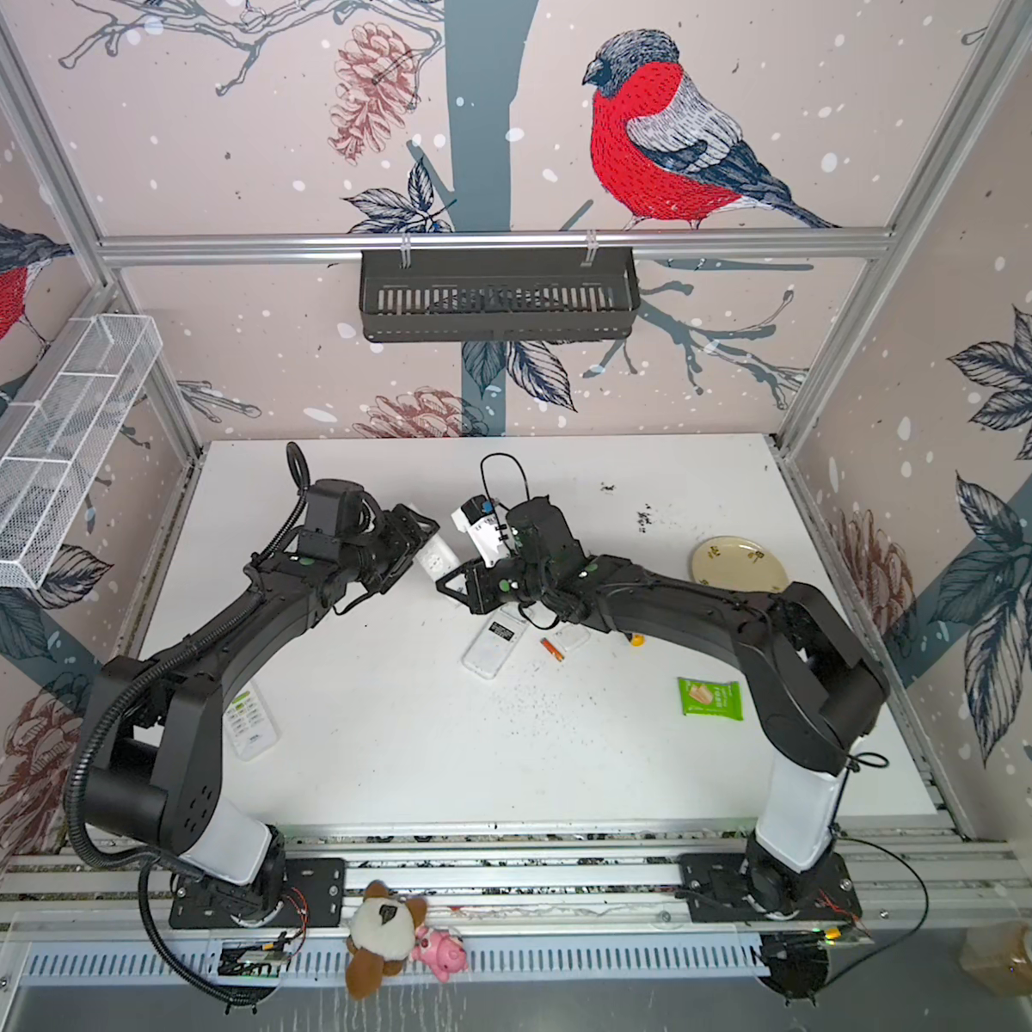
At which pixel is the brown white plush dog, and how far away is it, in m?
(383, 926), 0.693 m
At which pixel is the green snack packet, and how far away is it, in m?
(717, 698), 0.884 m
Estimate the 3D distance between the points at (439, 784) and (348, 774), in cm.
12.4
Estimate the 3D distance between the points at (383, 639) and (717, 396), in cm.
76.9
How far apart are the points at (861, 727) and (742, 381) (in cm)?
79.8
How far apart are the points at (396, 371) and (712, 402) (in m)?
0.610
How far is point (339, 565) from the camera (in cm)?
69.8
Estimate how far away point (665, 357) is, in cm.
113.1
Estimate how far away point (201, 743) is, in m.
0.449
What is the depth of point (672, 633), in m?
0.597
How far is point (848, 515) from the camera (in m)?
1.077
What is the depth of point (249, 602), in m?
0.585
